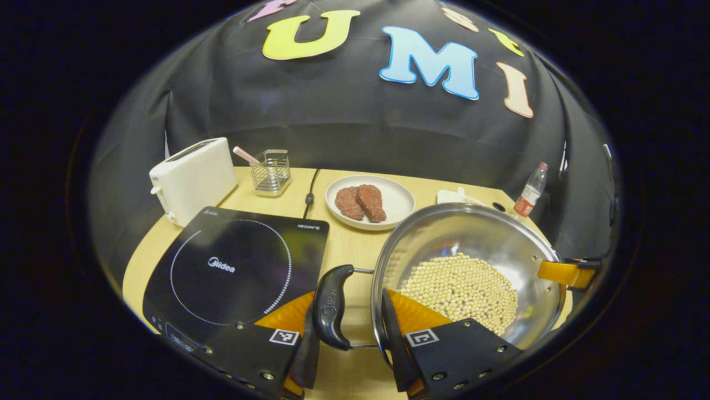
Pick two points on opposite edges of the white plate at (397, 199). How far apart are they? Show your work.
Real size ≈ 21.6 cm
Edge pixels: (326, 202), (414, 202)
Size in the image = 414 - 326 = 88 px
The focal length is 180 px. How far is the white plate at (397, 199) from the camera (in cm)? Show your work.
Depth = focal length * real size / size in the image = 180 * 21.6 / 88 = 44.2 cm
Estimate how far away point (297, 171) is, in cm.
59.3
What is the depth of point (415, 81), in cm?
42.9
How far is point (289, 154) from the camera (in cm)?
59.9
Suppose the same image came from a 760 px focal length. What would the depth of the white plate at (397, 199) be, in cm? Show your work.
Depth = focal length * real size / size in the image = 760 * 21.6 / 88 = 186.5 cm
